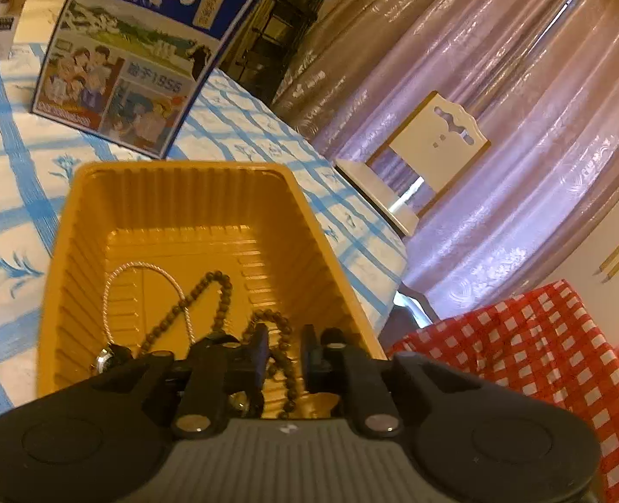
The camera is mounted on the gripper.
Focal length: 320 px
Depth check: is the red checked cloth near [534, 359] in front of the blue milk carton near [137, 64] from the camera's point of view?
Options: No | Yes
No
Based on this photo, what's the distance between the red checked cloth near [534, 359] and point [432, 382]?
Options: 117.4 cm | 36.0 cm | 20.0 cm | 65.1 cm
65.1 cm
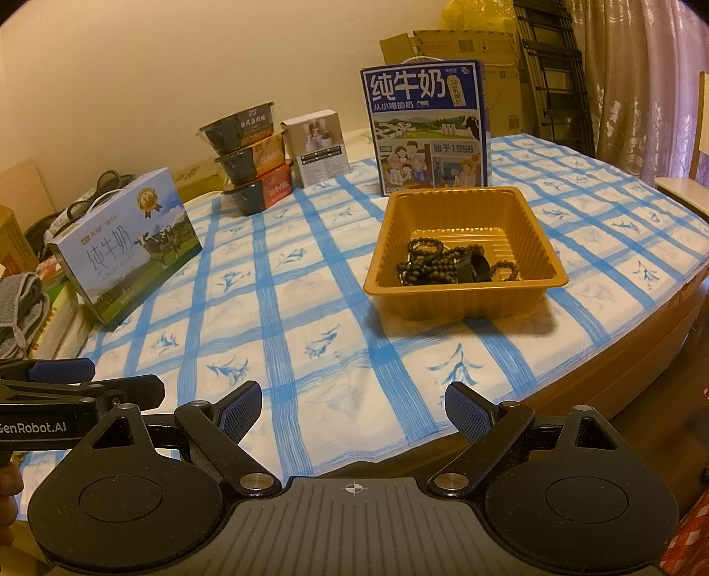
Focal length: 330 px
Depth check: is the shallow amber plastic tray near [465, 293] in front of the bench near [310, 310] from the camera's point of view?
Options: No | Yes
Yes
Based on this photo, what's the distance between the shallow amber plastic tray near [465, 293] and the bench near [310, 310]?
Options: 9.9 cm | 20.1 cm
20.1 cm
